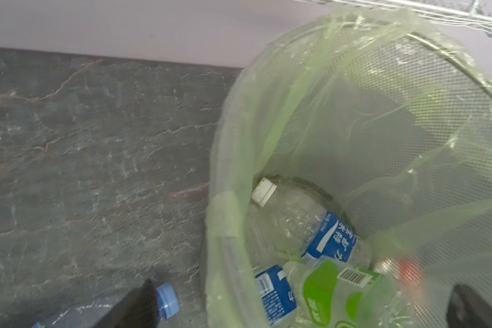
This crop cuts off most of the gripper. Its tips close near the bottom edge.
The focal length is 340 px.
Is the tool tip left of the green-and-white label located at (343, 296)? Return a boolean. True
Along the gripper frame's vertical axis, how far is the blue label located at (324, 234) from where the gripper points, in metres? Down 0.22 m.
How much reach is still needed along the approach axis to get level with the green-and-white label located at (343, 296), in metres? Approx. 0.15 m.
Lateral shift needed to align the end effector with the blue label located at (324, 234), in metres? Right 0.04 m.
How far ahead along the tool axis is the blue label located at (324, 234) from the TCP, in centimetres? Approx. 25 cm.
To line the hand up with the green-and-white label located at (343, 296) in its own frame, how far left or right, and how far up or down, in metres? Right 0.05 m and down 0.20 m.
